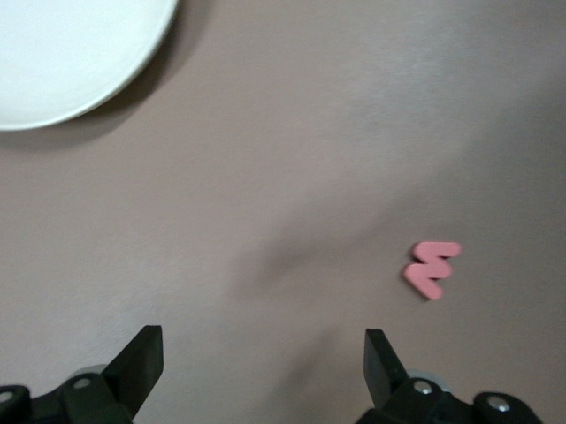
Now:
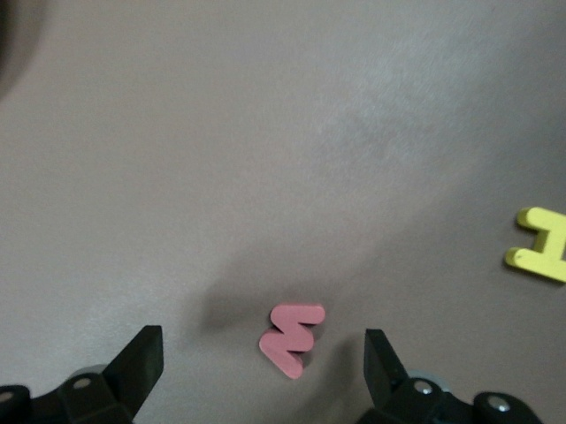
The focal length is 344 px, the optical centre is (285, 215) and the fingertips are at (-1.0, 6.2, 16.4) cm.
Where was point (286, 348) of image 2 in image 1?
[426, 276]
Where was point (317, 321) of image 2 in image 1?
[454, 254]
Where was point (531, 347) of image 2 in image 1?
out of view
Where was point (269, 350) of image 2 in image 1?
[412, 278]
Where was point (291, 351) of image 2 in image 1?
[431, 278]
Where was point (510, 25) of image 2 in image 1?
out of view
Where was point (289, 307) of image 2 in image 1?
[429, 243]
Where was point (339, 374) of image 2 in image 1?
[473, 293]
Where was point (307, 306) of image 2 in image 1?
[443, 243]
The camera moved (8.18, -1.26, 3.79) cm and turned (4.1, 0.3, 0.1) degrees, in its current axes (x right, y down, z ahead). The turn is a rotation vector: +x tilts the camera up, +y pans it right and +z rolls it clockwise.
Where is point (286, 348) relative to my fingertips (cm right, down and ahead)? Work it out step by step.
Same point in image 1: (426, 276)
Lens distortion: small
Without the rotation = (426, 276) rotated by (-4.1, -0.3, -0.1) degrees = (426, 301)
Shift in x = 426 - 286 = 140 px
Pixels from centre = 426 - 285 = 141 px
Depth = (focal length × move right - pixels from centre × move ahead) / shift = (344 × 8.18 - 141 × 3.79) / 140 = (2813.92 - 534.39) / 140 = 2279.53 / 140 = 16.3 cm
Right of the camera = (x - centre x) × depth / focal length = (286 - 285) × 16.3 / 344 = 0.0 cm
Down from the camera = (y - centre y) × depth / focal length = (348 - 215) × 16.3 / 344 = 6.3 cm
From the fingertips = (right, down, depth) - fingertips = (0.0, 6.3, 16.3) - (-1.0, 6.2, 16.4) = (1.0, 0.1, -0.1) cm
Would closing now pinch that exact spot? yes
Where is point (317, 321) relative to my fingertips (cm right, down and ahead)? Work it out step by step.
Same point in image 1: (454, 254)
Lens distortion: small
Without the rotation = (454, 254) rotated by (-4.1, -0.3, -0.1) degrees = (454, 279)
Shift in x = 454 - 317 = 137 px
Pixels from centre = 454 - 285 = 169 px
Depth = (focal length × move right - pixels from centre × move ahead) / shift = (344 × 8.18 - 169 × 3.79) / 137 = (2813.92 - 640.51) / 137 = 2173.41 / 137 = 15.9 cm
Right of the camera = (x - centre x) × depth / focal length = (317 - 285) × 15.9 / 344 = 1.5 cm
Down from the camera = (y - centre y) × depth / focal length = (321 - 215) × 15.9 / 344 = 4.9 cm
From the fingertips = (right, down, depth) - fingertips = (1.5, 4.9, 15.9) - (-1.0, 6.2, 16.4) = (2.5, -1.3, -0.5) cm
Would closing now pinch that exact spot? maybe
